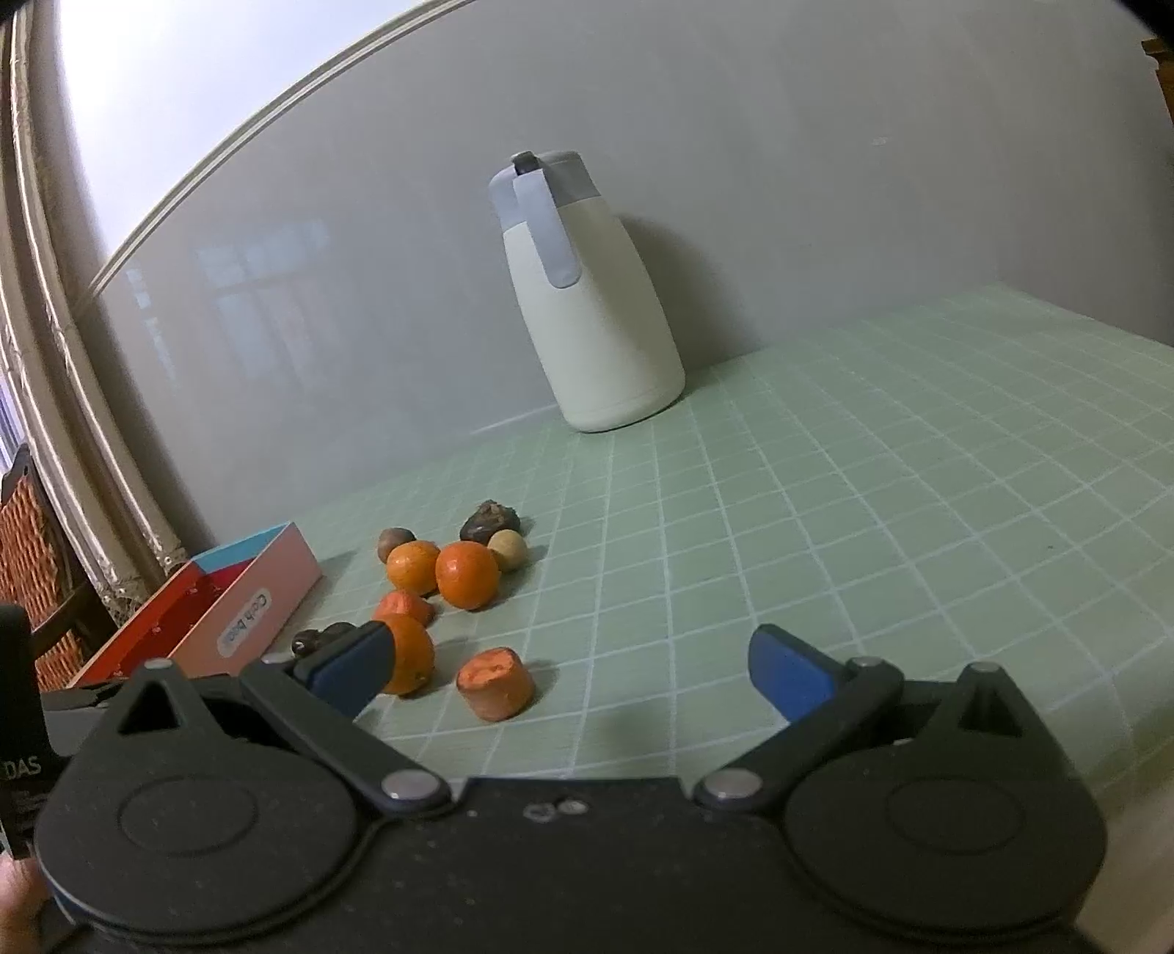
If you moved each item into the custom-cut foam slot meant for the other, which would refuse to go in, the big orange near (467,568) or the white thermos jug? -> the white thermos jug
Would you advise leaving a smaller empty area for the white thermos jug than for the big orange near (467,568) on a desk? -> no
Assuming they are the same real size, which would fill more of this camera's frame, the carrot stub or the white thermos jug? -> the carrot stub
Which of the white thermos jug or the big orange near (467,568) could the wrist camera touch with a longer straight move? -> the white thermos jug
